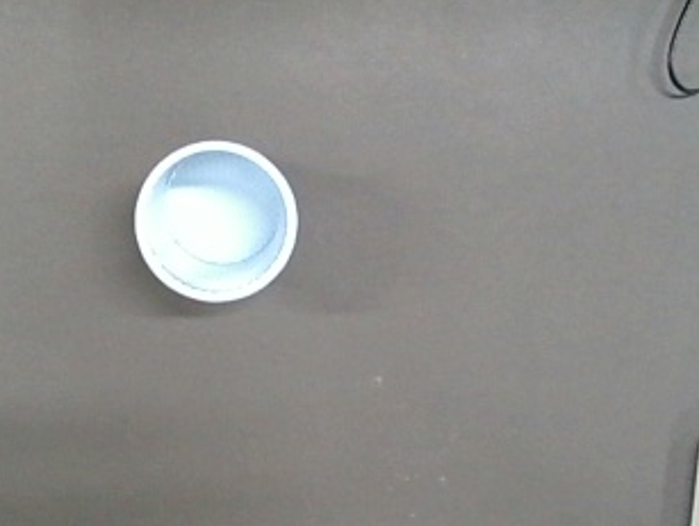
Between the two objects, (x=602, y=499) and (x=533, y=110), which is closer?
(x=533, y=110)

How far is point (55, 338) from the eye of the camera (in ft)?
1.953

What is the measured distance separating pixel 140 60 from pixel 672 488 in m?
0.477

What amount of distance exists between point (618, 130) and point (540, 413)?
19.8cm

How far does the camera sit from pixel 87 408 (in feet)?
1.980

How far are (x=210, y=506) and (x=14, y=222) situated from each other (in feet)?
0.799

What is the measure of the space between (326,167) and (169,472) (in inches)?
9.52

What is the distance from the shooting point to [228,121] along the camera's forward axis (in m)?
0.587

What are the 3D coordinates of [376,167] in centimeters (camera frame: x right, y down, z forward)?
(1.7, -6.3, 59.9)

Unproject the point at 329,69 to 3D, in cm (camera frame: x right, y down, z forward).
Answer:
(-1.5, -12.6, 58.8)

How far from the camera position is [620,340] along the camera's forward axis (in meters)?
0.628

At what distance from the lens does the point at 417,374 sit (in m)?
0.620

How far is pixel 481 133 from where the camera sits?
602 mm

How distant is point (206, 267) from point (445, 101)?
0.629ft

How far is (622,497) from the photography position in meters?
0.644

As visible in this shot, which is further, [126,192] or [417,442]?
[417,442]

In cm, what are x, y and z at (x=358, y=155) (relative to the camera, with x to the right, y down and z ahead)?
(0.5, -7.0, 59.7)

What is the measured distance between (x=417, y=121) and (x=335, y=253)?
0.336 feet

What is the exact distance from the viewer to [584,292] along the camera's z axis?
62.2cm

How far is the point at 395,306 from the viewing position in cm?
61.2
